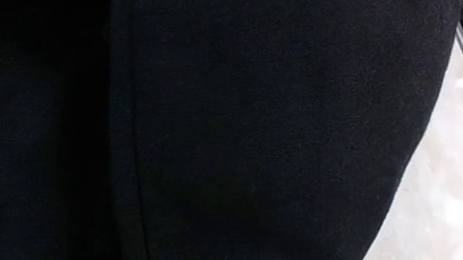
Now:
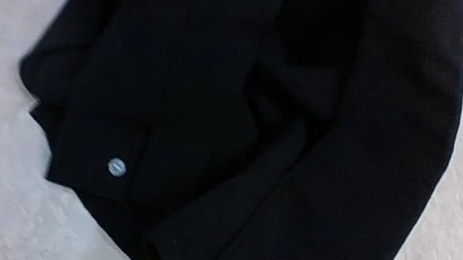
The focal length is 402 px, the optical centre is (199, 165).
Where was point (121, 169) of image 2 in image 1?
out of view
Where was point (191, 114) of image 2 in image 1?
out of view
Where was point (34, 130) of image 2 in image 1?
out of view
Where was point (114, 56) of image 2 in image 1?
out of view
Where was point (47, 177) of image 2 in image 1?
out of view
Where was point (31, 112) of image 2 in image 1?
out of view
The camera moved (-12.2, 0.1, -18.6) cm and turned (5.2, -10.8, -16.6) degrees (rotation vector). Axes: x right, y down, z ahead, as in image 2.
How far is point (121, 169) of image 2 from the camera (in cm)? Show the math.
In image 1: out of view, so can't triangulate
Depth by eye ≈ 28.5 cm
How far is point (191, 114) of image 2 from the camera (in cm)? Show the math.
In image 1: out of view, so can't triangulate
Depth by eye ≈ 30.2 cm
